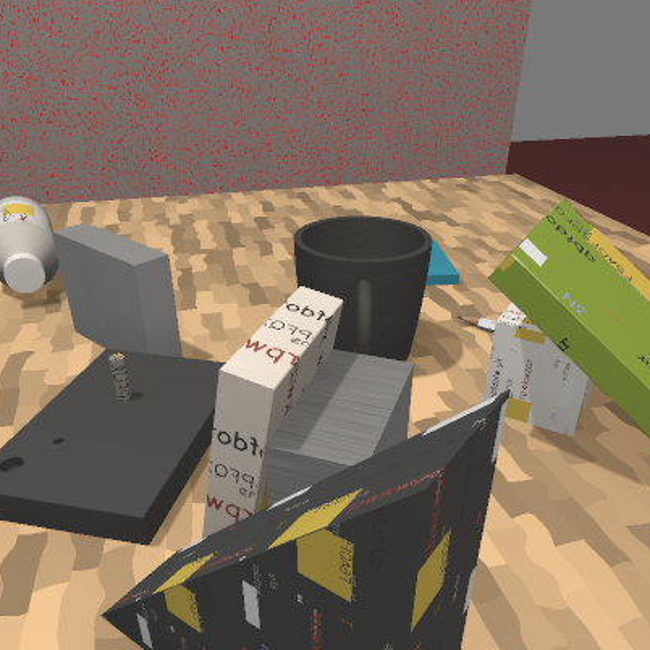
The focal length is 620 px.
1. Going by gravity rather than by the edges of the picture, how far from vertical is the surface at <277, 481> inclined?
0°
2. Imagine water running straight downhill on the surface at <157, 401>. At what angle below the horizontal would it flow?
0°
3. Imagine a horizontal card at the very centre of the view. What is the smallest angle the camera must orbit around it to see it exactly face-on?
63°
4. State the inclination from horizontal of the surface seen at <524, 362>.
90°
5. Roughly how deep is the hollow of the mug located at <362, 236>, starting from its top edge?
8 cm
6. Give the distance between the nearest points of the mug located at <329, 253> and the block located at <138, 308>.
8 cm
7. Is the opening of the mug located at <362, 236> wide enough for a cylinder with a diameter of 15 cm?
No
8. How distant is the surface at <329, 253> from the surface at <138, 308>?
14 cm
